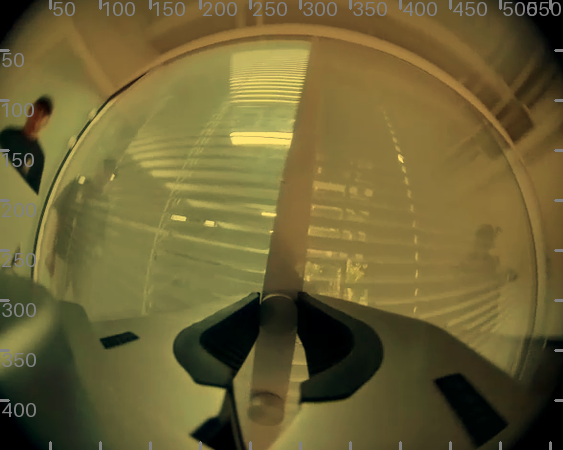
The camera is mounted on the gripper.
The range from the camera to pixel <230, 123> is 20.6 cm.
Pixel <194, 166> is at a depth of 18.5 cm.
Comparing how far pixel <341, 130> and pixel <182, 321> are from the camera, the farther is pixel <341, 130>.
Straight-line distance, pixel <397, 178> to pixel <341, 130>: 10.6 cm.
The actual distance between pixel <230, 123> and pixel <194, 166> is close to 9.6 cm.
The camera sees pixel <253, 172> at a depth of 17.6 cm.
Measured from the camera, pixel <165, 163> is 19.2 cm away.
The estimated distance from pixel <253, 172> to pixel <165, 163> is 16.5 cm.
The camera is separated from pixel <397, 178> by 16.7 cm.
